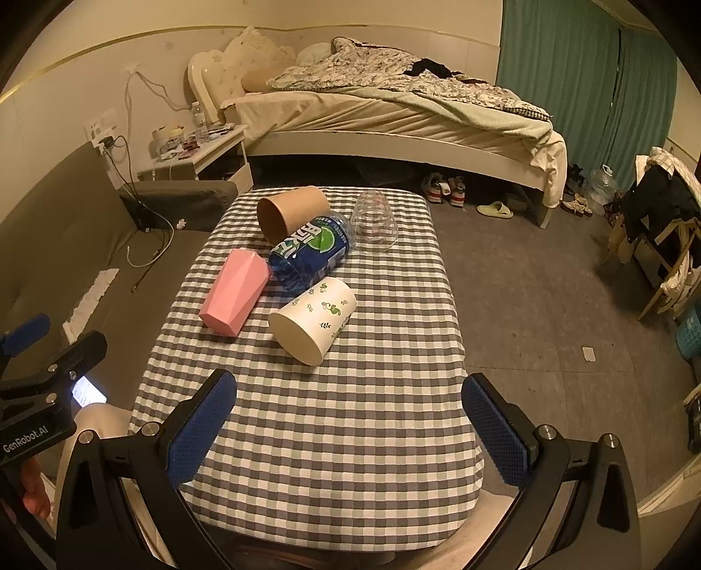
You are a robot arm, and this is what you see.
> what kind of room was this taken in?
It looks like a lived-in bedroom with a sofa along one side.
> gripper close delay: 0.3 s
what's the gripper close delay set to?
The gripper close delay is set to 0.3 s.
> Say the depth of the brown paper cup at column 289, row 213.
The depth is 35.0cm.
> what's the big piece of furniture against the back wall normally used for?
It's normally used for sleeping on.
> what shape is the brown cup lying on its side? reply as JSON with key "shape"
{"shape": "tapered cylinder"}
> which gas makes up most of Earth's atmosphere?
Nitrogen
